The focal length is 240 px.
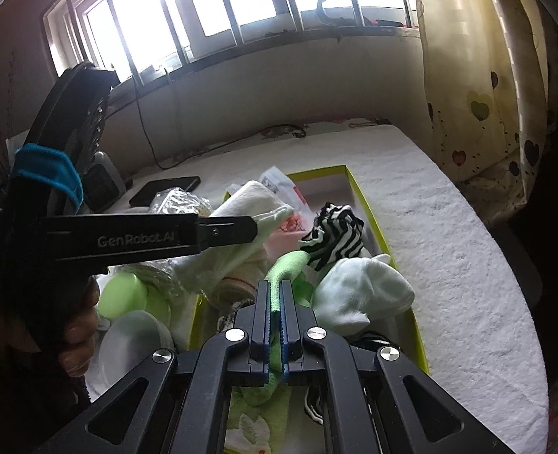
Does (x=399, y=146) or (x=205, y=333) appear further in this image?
(x=399, y=146)

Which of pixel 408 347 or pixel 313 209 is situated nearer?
pixel 408 347

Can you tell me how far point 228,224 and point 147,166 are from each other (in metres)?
0.581

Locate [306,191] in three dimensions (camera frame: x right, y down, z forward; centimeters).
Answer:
(3.4, -4.3, 28.7)

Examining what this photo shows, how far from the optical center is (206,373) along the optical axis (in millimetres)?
58

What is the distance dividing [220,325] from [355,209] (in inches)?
7.07

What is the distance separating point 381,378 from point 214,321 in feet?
0.505

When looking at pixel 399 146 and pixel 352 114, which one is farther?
pixel 352 114

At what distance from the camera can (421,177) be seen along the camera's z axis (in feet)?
0.884

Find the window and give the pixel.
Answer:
(234,6)

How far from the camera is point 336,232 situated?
0.537 ft

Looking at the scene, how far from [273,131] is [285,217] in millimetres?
387

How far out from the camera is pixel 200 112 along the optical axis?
1.645 ft

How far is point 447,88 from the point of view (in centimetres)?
36.0

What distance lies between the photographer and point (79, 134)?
0.238ft

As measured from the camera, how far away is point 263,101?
0.484 metres

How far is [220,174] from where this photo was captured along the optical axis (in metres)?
0.401

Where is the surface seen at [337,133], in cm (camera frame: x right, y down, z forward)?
(11.4, -17.9, 42.1)
